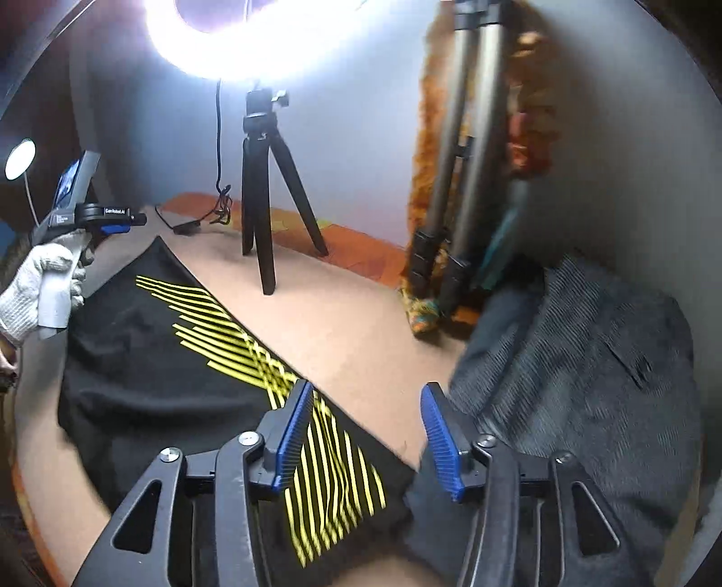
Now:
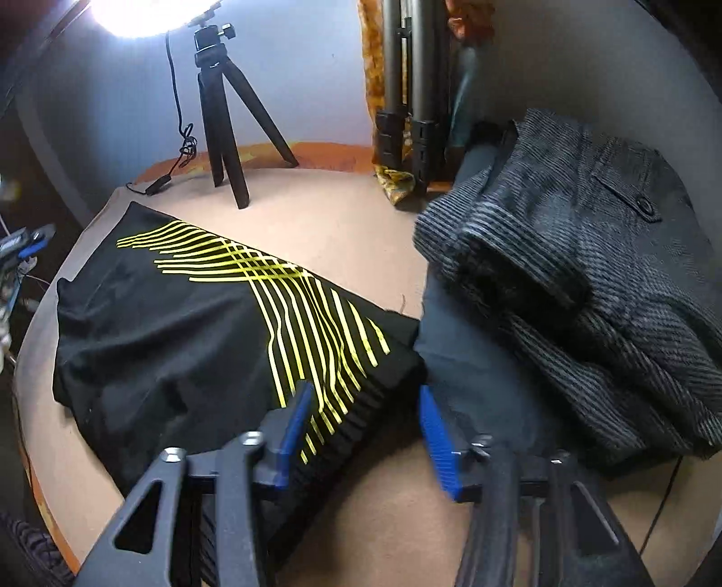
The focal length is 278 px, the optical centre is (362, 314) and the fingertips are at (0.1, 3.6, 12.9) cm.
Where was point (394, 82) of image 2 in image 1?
[440, 202]
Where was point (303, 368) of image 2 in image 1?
[311, 493]
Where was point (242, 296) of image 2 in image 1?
[257, 408]
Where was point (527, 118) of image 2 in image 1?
[560, 273]
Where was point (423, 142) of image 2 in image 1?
[456, 279]
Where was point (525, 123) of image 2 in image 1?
[556, 279]
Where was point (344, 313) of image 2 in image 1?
[353, 457]
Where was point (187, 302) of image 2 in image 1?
[204, 390]
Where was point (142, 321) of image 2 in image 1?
[155, 389]
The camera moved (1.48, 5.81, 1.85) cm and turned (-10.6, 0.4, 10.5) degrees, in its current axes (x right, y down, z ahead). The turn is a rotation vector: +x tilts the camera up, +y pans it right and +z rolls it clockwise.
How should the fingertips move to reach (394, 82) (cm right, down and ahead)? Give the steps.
In image 1: (440, 202)
Lens distortion: too large to triangulate
Depth ≈ 17.4 cm
Right of the camera ≈ 2.7 cm
Down from the camera ≈ -19.8 cm
From the fingertips = (right, down, depth) - fingertips = (2.7, -19.8, 17.4) - (0.1, 3.6, 12.9) = (2.6, -23.4, 4.5) cm
Between the fingers? no
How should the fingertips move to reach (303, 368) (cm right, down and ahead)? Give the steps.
In image 1: (311, 493)
Lens distortion: too large to triangulate
Depth ≈ 13.7 cm
Right of the camera = (x - centre x) * depth / focal length = (303 - 362) * 13.7 / 278 = -2.9 cm
Down from the camera = (y - centre y) * depth / focal length = (368 - 314) * 13.7 / 278 = 2.7 cm
From the fingertips = (right, down, depth) - fingertips = (-2.9, 2.7, 13.7) - (0.1, 3.6, 12.9) = (-3.0, -0.9, 0.8) cm
Between the fingers? maybe
